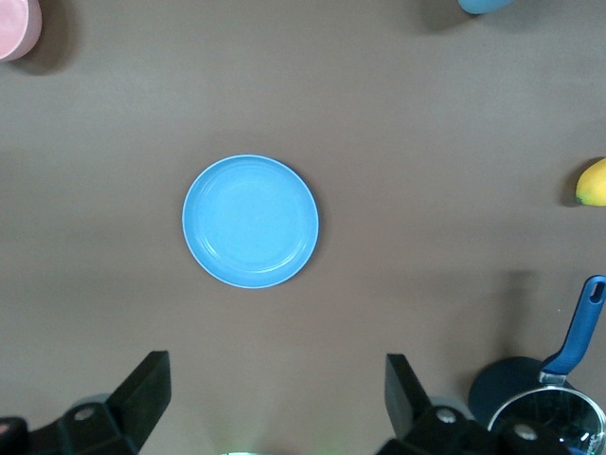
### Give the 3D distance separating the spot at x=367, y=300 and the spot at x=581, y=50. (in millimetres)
about 449 mm

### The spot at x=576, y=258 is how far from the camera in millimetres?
about 548 mm

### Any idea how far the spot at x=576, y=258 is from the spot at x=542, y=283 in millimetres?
about 61 mm

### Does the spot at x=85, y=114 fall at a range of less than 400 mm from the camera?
no

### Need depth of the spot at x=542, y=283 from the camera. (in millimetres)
about 560 mm

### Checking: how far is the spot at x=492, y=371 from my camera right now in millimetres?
about 584 mm

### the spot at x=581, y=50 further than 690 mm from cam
no

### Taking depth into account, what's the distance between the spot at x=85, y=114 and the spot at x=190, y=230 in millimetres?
about 225 mm

